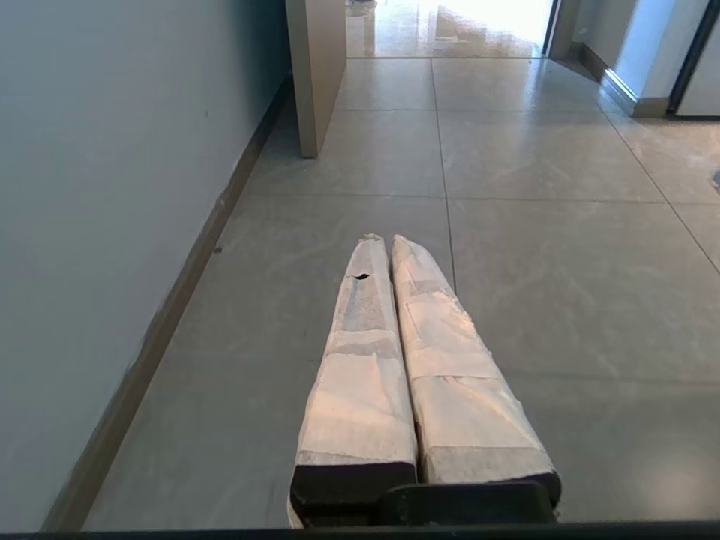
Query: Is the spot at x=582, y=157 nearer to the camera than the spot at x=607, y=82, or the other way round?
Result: The spot at x=582, y=157.
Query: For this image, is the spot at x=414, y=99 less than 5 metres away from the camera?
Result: Yes.
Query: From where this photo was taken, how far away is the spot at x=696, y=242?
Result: 1.23 metres.
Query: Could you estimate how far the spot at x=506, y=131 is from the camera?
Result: 1.72 metres.
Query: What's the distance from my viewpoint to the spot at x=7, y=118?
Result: 0.57 metres.
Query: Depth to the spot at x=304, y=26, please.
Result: 1.33 metres.
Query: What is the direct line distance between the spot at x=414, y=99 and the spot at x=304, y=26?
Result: 0.73 metres.
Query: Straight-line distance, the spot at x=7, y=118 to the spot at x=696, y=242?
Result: 1.42 metres.
